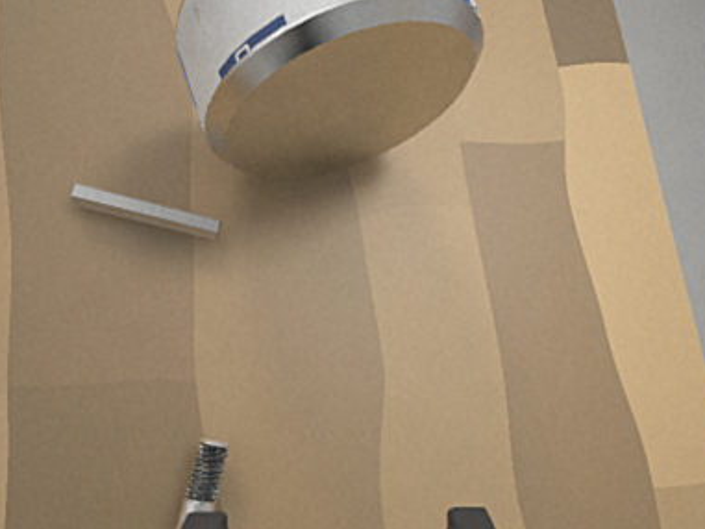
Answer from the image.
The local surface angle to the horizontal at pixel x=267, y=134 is 90°.
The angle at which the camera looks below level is 69°.
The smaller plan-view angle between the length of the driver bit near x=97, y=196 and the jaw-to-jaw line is 11°.
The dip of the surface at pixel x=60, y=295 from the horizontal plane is 0°.
